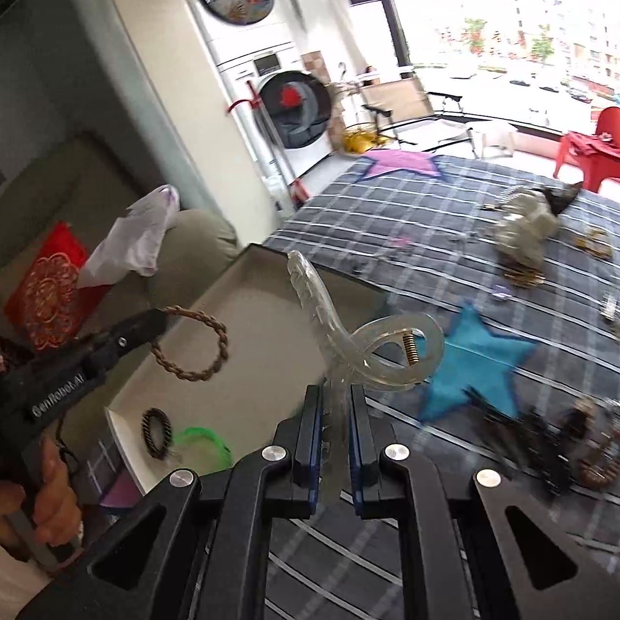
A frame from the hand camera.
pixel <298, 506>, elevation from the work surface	16.5 centimetres
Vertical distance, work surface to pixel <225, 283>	1.7 centimetres
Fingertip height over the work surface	11.8 centimetres
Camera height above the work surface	23.8 centimetres
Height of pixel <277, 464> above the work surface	16.4 centimetres
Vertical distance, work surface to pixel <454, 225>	0.0 centimetres
